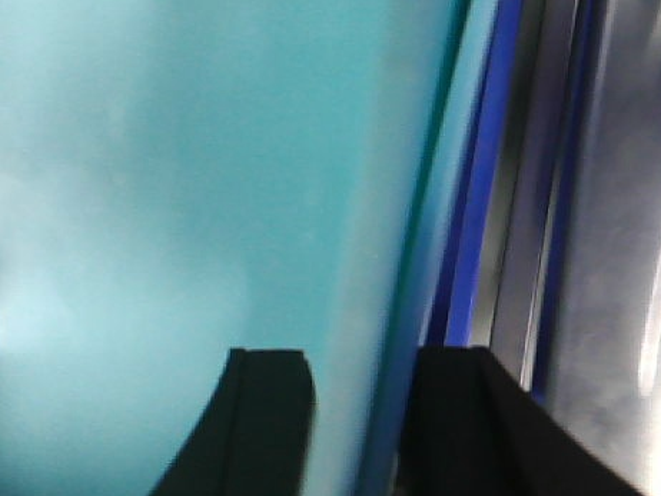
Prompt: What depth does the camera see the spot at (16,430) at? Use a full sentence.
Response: The spot at (16,430) appears at a camera distance of 18.6 cm.

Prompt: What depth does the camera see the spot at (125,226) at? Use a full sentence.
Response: The spot at (125,226) appears at a camera distance of 18.5 cm.

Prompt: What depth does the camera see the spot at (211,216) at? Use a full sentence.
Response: The spot at (211,216) appears at a camera distance of 18.1 cm.

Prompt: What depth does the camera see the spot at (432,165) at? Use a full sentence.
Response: The spot at (432,165) appears at a camera distance of 13.5 cm.

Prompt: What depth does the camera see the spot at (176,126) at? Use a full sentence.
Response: The spot at (176,126) appears at a camera distance of 18.3 cm.

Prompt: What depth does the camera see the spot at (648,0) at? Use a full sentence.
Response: The spot at (648,0) appears at a camera distance of 21.9 cm.

